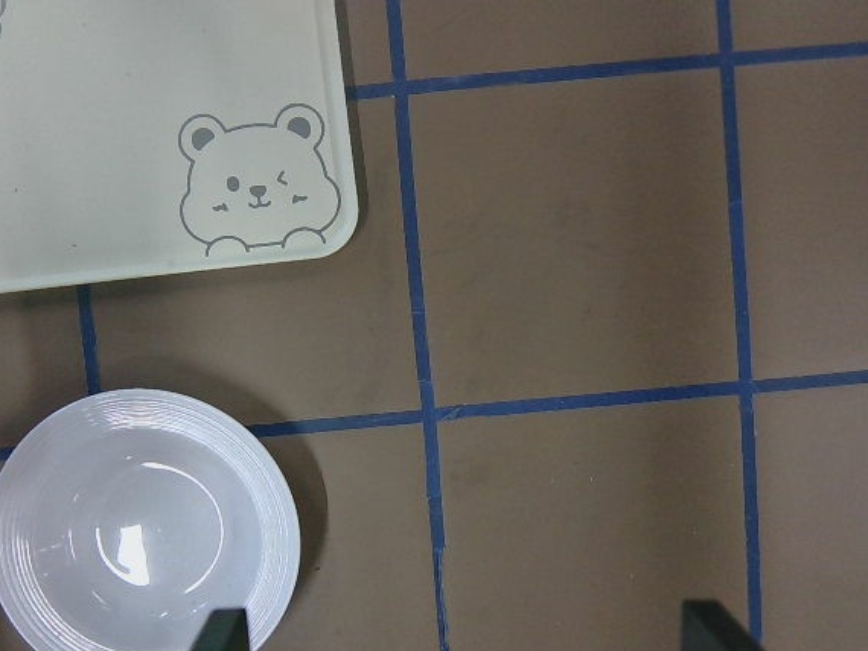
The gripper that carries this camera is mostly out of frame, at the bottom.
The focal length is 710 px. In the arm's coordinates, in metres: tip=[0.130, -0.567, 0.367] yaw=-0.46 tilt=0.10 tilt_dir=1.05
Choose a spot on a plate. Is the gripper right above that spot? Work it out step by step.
Plate: pixel (142, 516)
Spot straight below the gripper: (423, 436)
Gap right in the image ≈ -0.211 m
Gap up in the image ≈ -0.056 m
Image right, in the arm's axes = (cos(yaw), sin(yaw)) = (cos(-0.46), sin(-0.46)) = (0.896, -0.444)
Image up, in the arm's axes = (-sin(yaw), cos(yaw)) = (0.444, 0.896)
Move = gap right * image right + gap up * image up = -0.211 * (0.896, -0.444) + (-0.056) * (0.444, 0.896) = (-0.214, 0.044) m
Goal = tip + move = (0.130, -0.567) + (-0.214, 0.044) = (-0.084, -0.523) m
Distance to move = sqrt((-0.214)^2 + 0.044^2) = 0.218 m
Lined up (within 0.02 m)? 0.218 >= 0.02, so no
